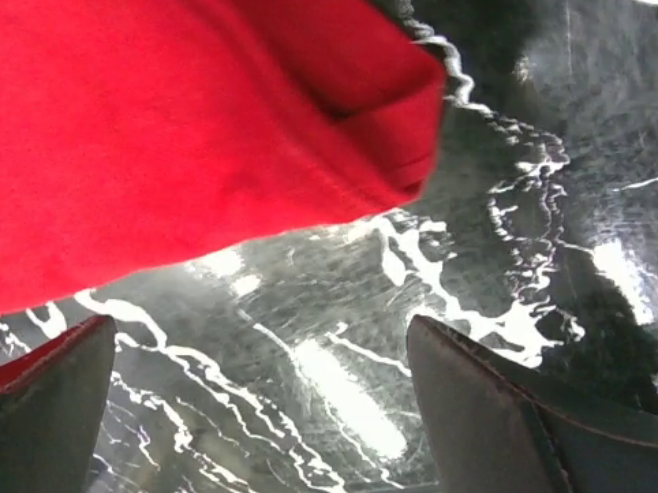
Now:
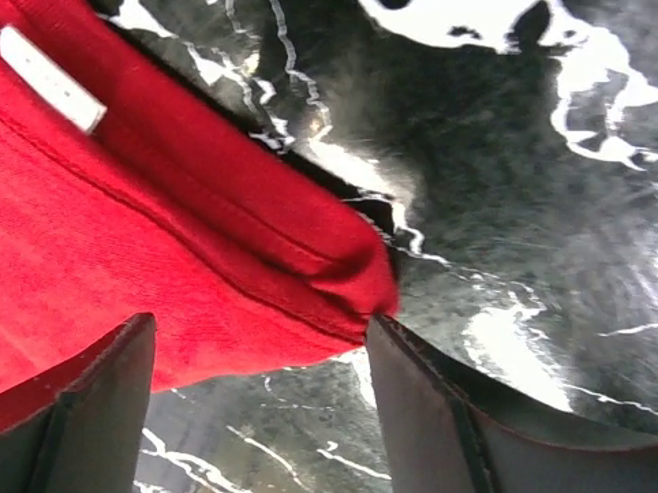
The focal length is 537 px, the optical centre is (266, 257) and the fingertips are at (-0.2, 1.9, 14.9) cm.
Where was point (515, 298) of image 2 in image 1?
[545, 151]
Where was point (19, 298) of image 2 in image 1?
[52, 151]
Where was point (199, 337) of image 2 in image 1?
[234, 192]
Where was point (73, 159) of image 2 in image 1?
out of view
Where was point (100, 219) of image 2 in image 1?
[167, 47]
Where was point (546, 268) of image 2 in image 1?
[578, 118]
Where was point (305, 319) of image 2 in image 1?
[345, 174]
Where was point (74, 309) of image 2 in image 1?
[109, 165]
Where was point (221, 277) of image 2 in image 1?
[273, 117]
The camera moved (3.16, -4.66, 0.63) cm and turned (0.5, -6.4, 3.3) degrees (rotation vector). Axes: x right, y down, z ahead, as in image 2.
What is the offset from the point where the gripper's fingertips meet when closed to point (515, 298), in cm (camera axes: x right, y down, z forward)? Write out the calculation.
Match in image 1: (545, 151)
Lens distortion: small
Without the rotation = (545, 151) rotated by (-0.5, 6.4, -3.3) degrees = (618, 130)
Parallax in y = 130 - 298 = -168 px
Pixels from centre = 130 - 257 = -127 px
Depth = (focal length × move down - pixels from centre × move ahead) / parallax = (537 × (-4.66) - (-127) × 0.63) / (-168) = (-2502.42 - (-80.01)) / (-168) = -2422.41 / (-168) = 14.4 cm
Right of the camera = (x - centre x) × depth / focal length = (515 - 266) × 14.4 / 537 = 6.7 cm
Down from the camera = (y - centre y) × depth / focal length = (298 - 257) × 14.4 / 537 = 1.1 cm
From the fingertips = (right, down, depth) - fingertips = (6.7, 1.1, 14.4) - (-0.2, 1.9, 14.9) = (6.9, -0.8, -0.5) cm
If I closed now, would that point be between the fingertips? no
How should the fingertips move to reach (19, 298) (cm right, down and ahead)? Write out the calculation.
Match in image 1: (52, 151)
Lens distortion: small
Without the rotation = (52, 151) rotated by (-0.5, 6.4, -3.3) degrees = (114, 170)
Parallax in y = 170 - 298 = -128 px
Pixels from centre = 170 - 257 = -87 px
Depth = (focal length × move down - pixels from centre × move ahead) / parallax = (537 × (-4.66) - (-87) × 0.63) / (-128) = (-2502.42 - (-54.81)) / (-128) = -2447.61 / (-128) = 19.1 cm
Right of the camera = (x - centre x) × depth / focal length = (19 - 266) × 19.1 / 537 = -8.8 cm
Down from the camera = (y - centre y) × depth / focal length = (298 - 257) × 19.1 / 537 = 1.5 cm
From the fingertips = (right, down, depth) - fingertips = (-8.8, 1.5, 19.1) - (-0.2, 1.9, 14.9) = (-8.6, -0.4, 4.2) cm
If I closed now, would that point be between the fingertips? no
